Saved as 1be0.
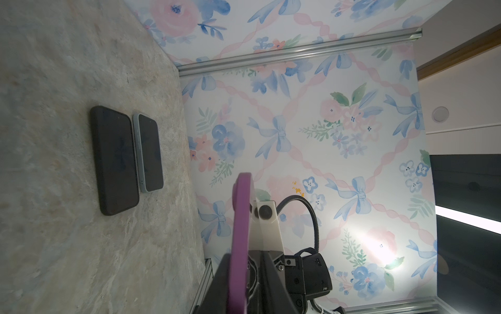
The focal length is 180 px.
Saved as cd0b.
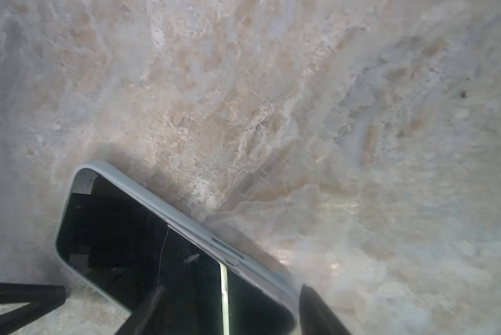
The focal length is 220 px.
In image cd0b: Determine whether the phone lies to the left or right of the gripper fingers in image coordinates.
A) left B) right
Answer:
A)
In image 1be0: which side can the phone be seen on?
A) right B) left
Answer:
B)
